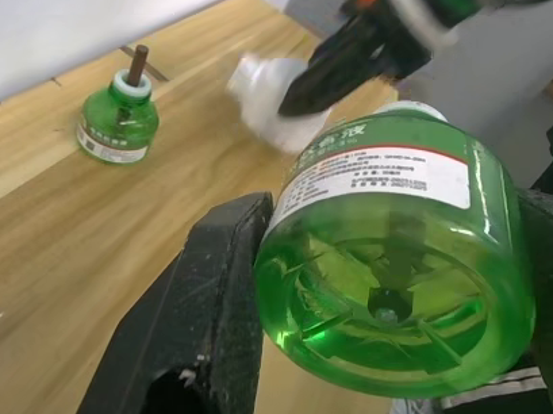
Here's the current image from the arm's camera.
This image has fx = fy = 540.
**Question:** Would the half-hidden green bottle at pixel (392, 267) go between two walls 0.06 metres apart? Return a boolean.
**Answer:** true

